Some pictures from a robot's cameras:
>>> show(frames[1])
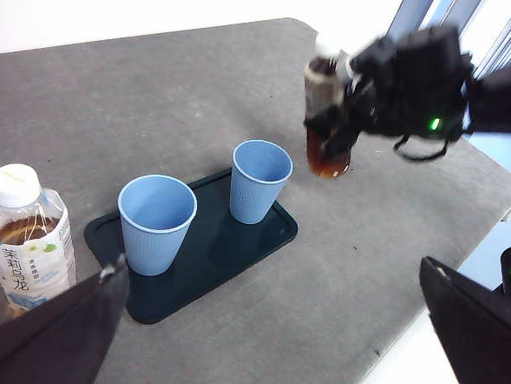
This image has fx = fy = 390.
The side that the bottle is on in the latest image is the left.
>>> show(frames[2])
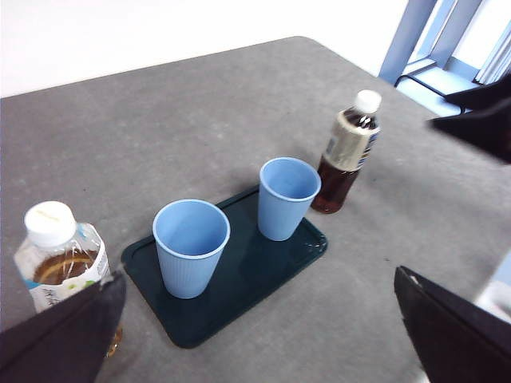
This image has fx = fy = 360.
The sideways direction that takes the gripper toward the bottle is right.
